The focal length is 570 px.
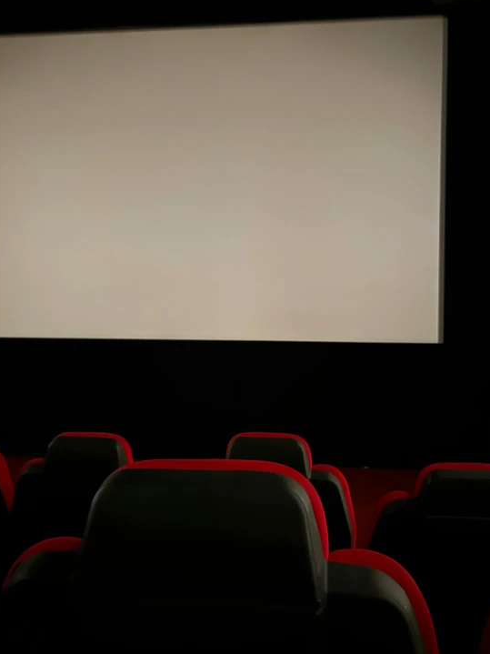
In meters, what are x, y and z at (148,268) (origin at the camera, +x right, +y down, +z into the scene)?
(-0.66, -0.40, 3.95)

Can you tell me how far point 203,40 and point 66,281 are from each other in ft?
6.21

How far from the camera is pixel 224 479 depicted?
70 cm

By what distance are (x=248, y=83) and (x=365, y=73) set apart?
0.77 m

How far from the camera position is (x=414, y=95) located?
12.3ft

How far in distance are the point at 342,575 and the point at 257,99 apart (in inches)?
143

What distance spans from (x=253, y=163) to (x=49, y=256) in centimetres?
156

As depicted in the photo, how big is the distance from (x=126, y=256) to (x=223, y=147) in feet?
3.27

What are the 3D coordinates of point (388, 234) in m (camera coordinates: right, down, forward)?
(0.95, -0.61, 3.78)

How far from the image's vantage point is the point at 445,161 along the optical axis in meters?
3.82

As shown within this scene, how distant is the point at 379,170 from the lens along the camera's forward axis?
3.77 m

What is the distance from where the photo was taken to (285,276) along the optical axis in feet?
12.7

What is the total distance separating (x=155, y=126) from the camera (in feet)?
12.9

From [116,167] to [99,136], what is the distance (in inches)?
9.7

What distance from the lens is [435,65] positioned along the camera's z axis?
372 centimetres

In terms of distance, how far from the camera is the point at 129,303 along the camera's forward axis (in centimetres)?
398

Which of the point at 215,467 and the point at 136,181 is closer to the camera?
the point at 215,467

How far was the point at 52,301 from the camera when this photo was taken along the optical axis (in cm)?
402

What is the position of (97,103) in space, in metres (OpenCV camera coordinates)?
(-1.02, -1.54, 3.95)

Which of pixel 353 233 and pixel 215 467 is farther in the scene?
pixel 353 233
